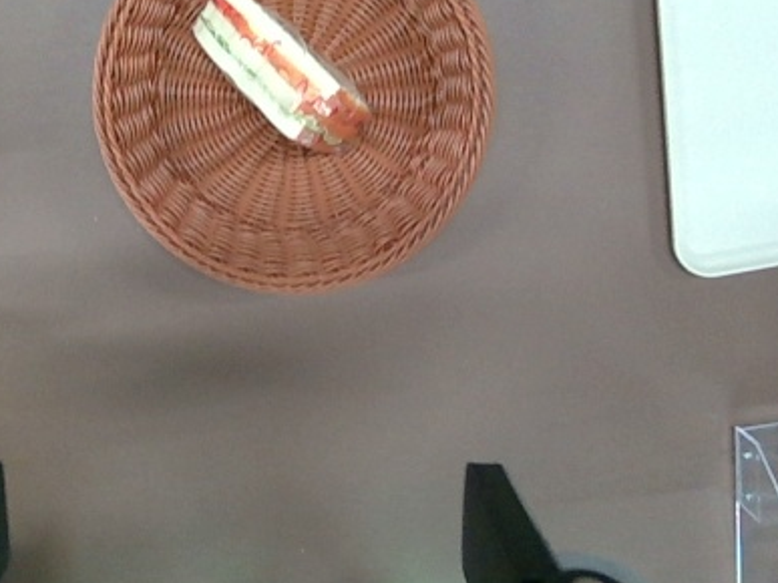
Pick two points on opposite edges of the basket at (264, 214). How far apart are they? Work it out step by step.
True size ≈ 28.9 cm
Opposite edges: (95, 89), (493, 89)
Apparent size = 493 − 95 = 398 px
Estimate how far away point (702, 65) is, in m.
0.617
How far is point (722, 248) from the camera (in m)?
0.649
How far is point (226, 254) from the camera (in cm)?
60.7
